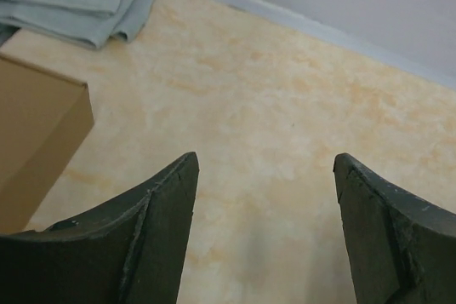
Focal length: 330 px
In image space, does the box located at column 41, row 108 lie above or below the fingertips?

above

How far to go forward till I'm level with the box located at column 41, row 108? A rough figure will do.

9 centimetres

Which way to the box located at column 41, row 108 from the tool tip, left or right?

left

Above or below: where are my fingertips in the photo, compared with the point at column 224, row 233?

above

